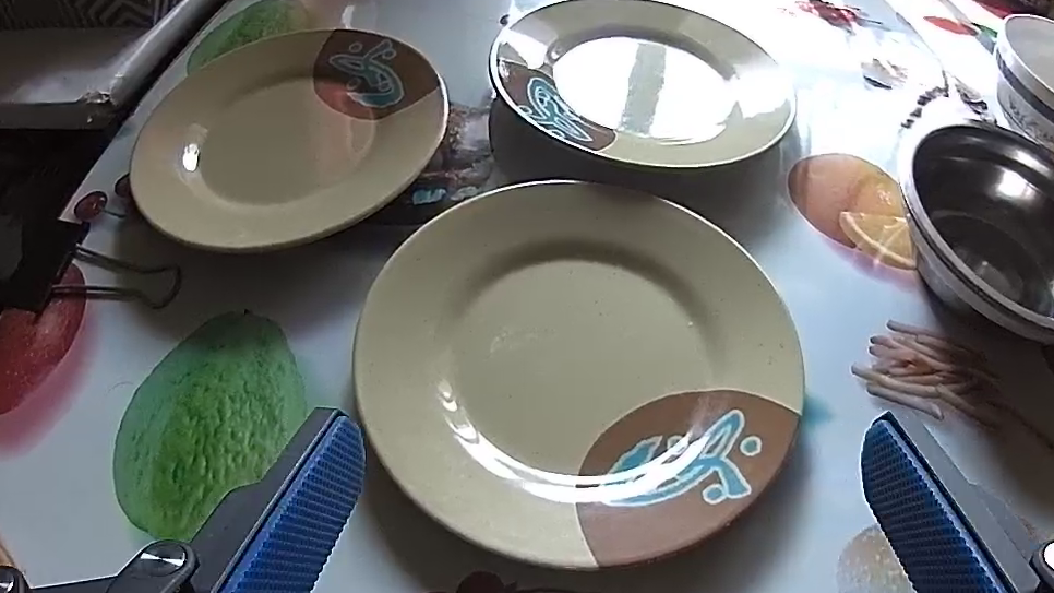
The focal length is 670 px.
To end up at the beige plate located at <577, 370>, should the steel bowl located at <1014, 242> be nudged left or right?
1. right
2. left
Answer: 2
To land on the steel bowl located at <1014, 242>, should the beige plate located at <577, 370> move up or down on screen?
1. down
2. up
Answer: 2
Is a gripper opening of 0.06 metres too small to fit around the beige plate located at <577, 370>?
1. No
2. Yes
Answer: 2
